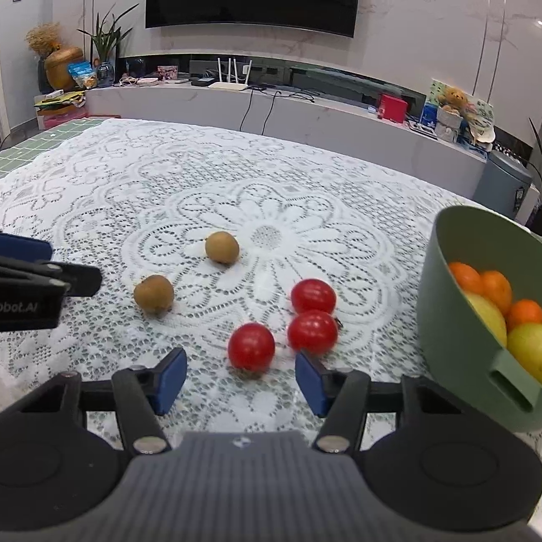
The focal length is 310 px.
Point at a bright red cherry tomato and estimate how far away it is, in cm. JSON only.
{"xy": [250, 349], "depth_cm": 17.4}
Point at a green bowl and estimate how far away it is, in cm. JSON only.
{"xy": [463, 356], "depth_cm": 13.2}
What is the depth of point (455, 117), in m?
1.136
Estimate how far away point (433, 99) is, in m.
1.204
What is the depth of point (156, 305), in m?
0.203
